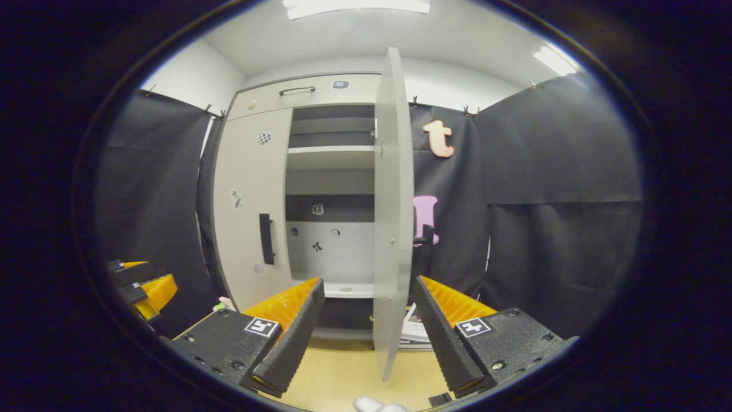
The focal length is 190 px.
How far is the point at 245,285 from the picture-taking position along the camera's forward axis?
0.329 meters

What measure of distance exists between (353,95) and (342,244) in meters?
0.480

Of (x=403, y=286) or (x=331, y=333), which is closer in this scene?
(x=403, y=286)

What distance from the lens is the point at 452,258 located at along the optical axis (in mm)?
535

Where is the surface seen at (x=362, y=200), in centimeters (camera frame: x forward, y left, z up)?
(56.4, 1.4, 3.5)

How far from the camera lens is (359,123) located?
0.466 meters

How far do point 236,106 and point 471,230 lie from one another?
0.806 m

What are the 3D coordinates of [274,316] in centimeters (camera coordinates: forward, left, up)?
(7.7, 5.3, -6.9)

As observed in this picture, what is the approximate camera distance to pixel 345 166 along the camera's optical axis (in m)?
0.513

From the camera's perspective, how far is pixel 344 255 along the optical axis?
0.574 metres

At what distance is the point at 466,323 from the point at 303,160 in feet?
1.493

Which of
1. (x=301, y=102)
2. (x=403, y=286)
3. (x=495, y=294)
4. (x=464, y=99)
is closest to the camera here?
(x=403, y=286)

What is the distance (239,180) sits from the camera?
0.318m

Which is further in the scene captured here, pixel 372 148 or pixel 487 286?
pixel 487 286

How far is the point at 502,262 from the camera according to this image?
0.486 m

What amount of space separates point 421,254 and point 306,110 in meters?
0.537

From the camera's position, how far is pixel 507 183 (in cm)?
46.1

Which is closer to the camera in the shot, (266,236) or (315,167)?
(266,236)

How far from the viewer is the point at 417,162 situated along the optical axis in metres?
0.507

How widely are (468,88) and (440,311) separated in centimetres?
120.8

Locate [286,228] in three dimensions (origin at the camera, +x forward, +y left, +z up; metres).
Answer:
(0.561, 0.267, -0.066)

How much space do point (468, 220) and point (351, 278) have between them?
1.397 ft

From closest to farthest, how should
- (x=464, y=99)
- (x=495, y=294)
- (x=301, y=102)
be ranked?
1. (x=301, y=102)
2. (x=495, y=294)
3. (x=464, y=99)
